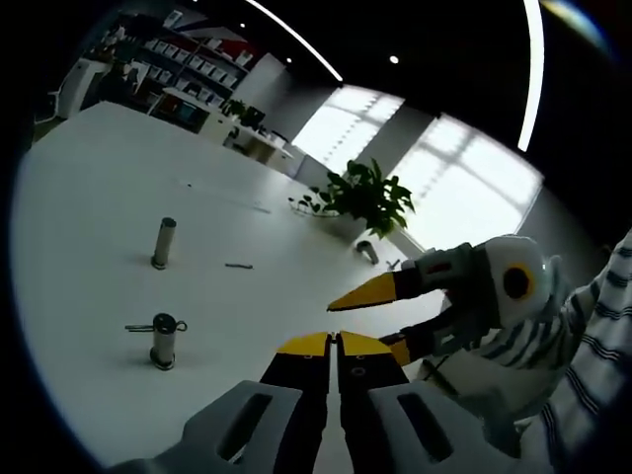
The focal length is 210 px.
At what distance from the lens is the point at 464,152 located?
209.7cm

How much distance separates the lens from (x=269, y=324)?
0.26m

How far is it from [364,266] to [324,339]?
685mm

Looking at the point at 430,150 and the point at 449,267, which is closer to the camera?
the point at 449,267

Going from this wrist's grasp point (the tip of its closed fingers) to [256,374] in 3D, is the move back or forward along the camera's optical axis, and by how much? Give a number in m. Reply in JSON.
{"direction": "forward", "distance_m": 0.067}

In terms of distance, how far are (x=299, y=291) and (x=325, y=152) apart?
11.749ft

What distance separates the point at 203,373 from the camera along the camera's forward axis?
14.3 centimetres

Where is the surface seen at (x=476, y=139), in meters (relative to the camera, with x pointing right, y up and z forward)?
(1.932, 1.327, 2.002)

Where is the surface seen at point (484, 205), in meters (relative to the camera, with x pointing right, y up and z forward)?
(1.796, 0.402, 1.911)

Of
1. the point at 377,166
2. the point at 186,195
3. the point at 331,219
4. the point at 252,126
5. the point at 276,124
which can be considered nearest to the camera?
the point at 186,195

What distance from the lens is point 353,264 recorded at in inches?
27.73

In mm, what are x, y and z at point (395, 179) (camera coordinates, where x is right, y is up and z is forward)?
(292, 271, 864)

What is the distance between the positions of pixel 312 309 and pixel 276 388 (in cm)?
30.7

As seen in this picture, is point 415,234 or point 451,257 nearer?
point 451,257

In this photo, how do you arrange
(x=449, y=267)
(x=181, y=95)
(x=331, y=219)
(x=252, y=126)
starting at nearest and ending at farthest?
(x=449, y=267) < (x=331, y=219) < (x=181, y=95) < (x=252, y=126)

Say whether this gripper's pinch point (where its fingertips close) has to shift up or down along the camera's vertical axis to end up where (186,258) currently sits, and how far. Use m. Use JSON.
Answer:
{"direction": "up", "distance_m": 0.033}

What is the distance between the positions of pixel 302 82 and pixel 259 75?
1.25 metres

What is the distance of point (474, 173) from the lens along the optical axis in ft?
6.59

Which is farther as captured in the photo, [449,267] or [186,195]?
[186,195]

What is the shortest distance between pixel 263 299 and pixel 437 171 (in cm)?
266.6

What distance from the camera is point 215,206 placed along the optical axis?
40.9cm

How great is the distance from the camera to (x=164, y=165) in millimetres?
370

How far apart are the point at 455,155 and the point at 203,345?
115.04 inches

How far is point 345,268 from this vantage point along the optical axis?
622 millimetres

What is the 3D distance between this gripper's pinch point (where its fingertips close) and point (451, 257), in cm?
11.0

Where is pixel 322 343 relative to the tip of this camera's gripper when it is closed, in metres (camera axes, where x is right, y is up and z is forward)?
(-0.007, 0.006, -0.018)

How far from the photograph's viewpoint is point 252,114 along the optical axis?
3.02 m
